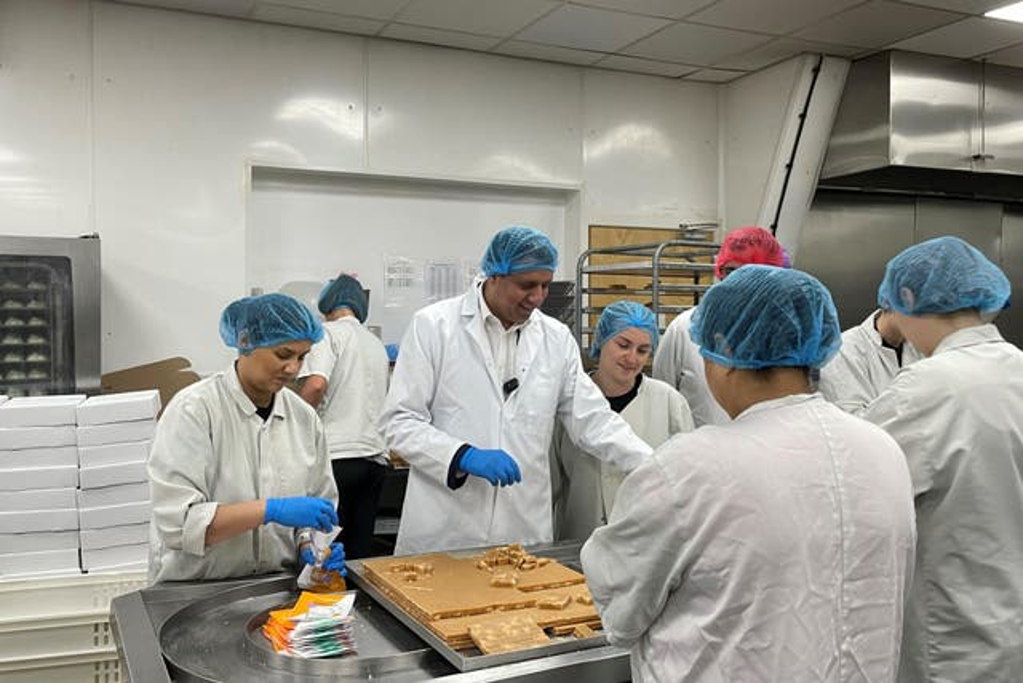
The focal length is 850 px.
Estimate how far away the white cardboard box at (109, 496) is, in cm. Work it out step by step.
Endpoints: (77, 499), (148, 491)
Physical size ≈ 20.8 cm
Size in pixels = √((148 - 77)² + (499 - 491)²) = 71 px
Depth = focal length · physical size / size in pixels = 850 · 20.8 / 71 = 249.0 cm
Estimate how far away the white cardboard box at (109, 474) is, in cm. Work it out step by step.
Endpoints: (78, 478), (147, 470)
Physical size ≈ 19.9 cm
Size in pixels = √((147 - 78)² + (478 - 470)²) = 69 px
Depth = focal length · physical size / size in pixels = 850 · 19.9 / 69 = 245.1 cm
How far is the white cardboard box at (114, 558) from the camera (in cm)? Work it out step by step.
Endpoints: (81, 562), (148, 554)
Physical size ≈ 19.7 cm
Size in pixels = √((148 - 81)² + (562 - 554)²) = 67 px
Depth = focal length · physical size / size in pixels = 850 · 19.7 / 67 = 249.9 cm
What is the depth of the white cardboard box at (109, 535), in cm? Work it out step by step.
Endpoints: (79, 541), (148, 533)
Physical size ≈ 20.3 cm
Size in pixels = √((148 - 79)² + (541 - 533)²) = 69 px
Depth = focal length · physical size / size in pixels = 850 · 20.3 / 69 = 250.1 cm
